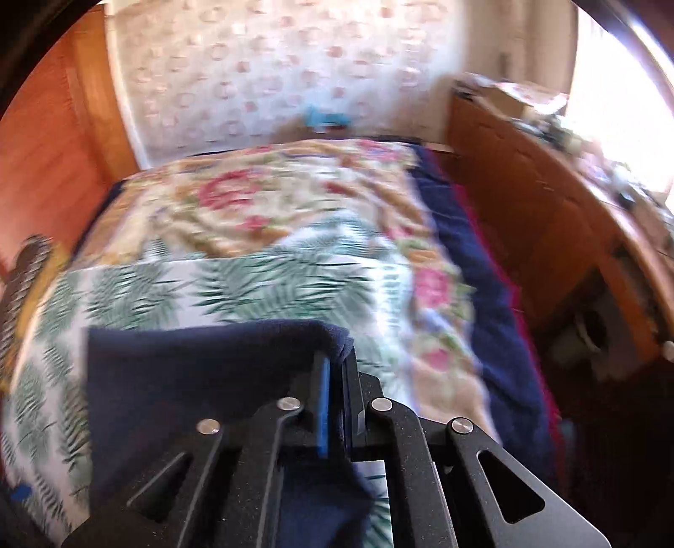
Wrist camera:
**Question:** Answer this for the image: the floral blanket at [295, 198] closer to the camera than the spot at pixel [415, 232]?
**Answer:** No.

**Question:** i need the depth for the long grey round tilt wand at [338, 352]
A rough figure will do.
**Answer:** Long grey round tilt wand not visible.

